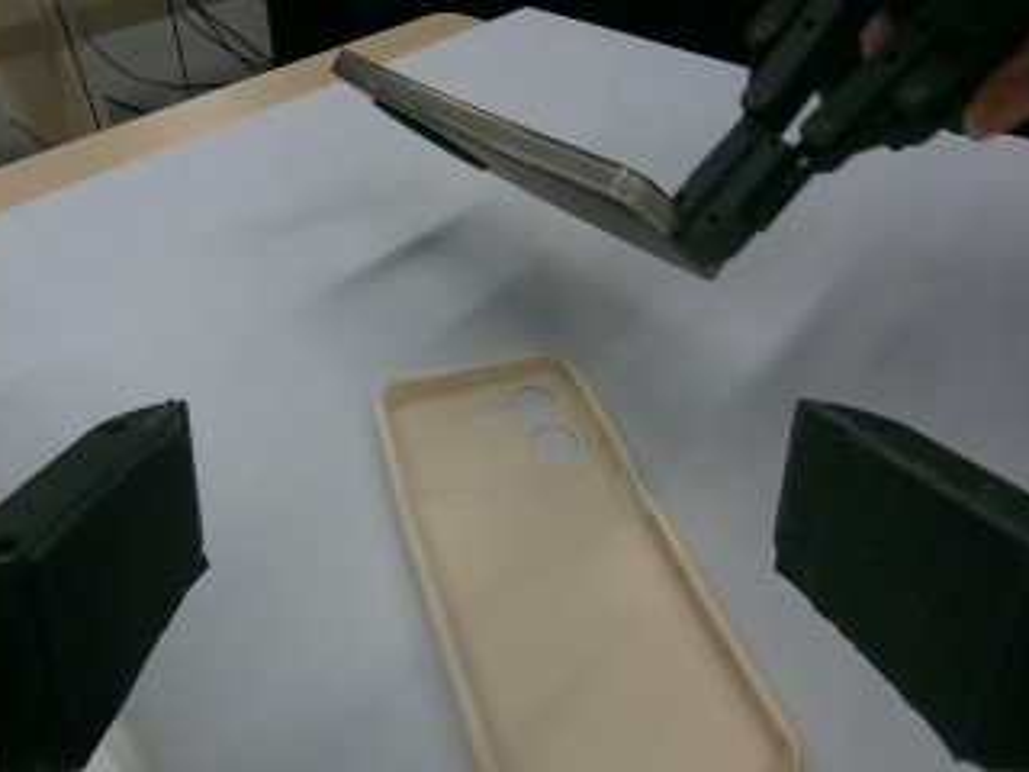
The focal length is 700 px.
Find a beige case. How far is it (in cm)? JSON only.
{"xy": [602, 670], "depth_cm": 20.2}
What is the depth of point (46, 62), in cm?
152.3
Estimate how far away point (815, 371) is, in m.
0.294
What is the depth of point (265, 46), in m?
1.780
